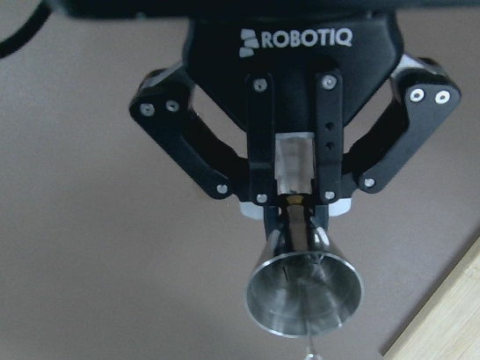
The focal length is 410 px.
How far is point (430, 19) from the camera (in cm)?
35.4
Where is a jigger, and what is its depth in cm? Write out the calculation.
Pixel: (303, 290)
Endpoints: (262, 254), (360, 296)
Size in the image = √((360 - 262)² + (296 - 254)²) = 107 px
Actual size ≈ 4.3 cm
Depth = focal length · actual size / size in the image = 410 · 4.3 / 107 = 16.5 cm
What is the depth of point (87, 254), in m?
0.43
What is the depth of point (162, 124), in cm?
15.5
